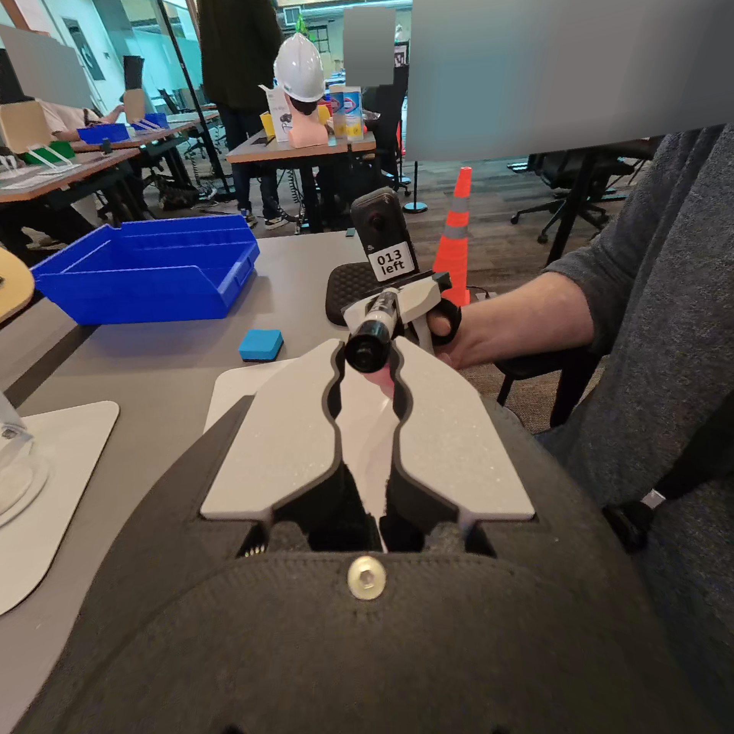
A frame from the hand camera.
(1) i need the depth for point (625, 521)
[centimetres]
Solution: about 23 centimetres
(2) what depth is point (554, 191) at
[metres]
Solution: about 3.06 metres
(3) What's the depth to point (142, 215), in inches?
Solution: about 112 inches
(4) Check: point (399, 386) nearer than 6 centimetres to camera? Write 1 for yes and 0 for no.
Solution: 0
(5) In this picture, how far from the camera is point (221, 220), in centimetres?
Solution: about 60 centimetres
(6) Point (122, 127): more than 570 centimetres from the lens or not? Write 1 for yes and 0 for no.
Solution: 0
